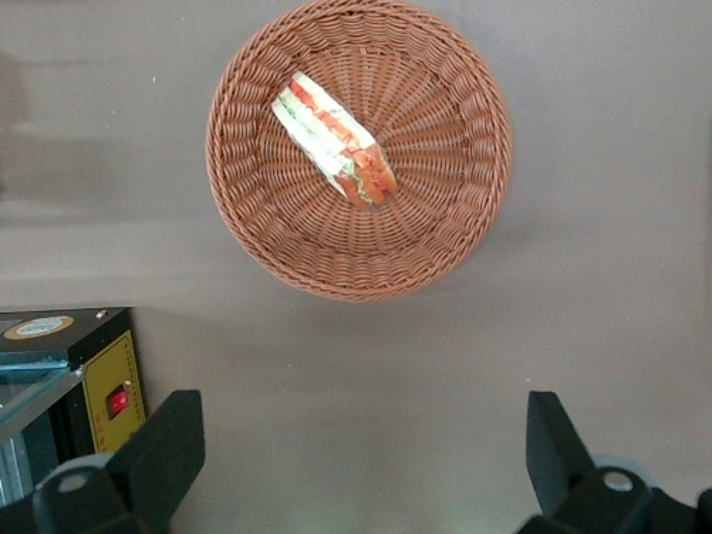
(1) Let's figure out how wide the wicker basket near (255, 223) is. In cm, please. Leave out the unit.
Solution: 29.3
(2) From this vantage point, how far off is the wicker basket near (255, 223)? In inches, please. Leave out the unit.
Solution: 22.0
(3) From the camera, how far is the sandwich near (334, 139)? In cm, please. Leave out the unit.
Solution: 46.6
